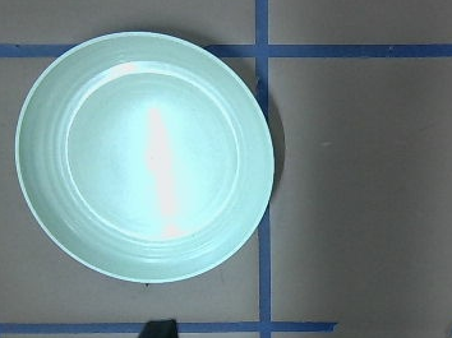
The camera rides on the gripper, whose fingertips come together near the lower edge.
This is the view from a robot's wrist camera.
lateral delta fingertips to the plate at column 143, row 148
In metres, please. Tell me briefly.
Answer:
Looks like 0.155 metres left.
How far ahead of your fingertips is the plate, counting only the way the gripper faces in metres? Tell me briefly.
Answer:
About 0.321 metres, forward only.
